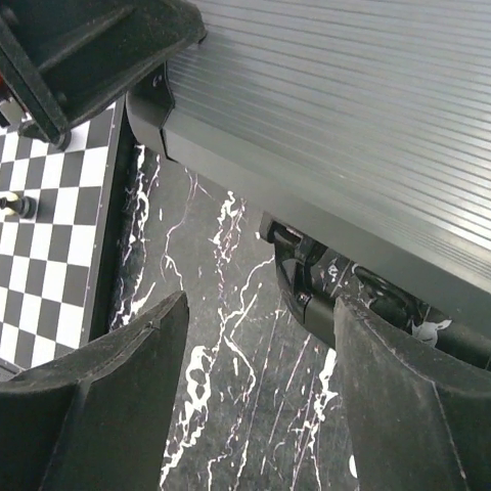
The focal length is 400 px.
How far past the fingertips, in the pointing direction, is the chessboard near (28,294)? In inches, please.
5.6 inches

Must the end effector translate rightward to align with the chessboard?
no

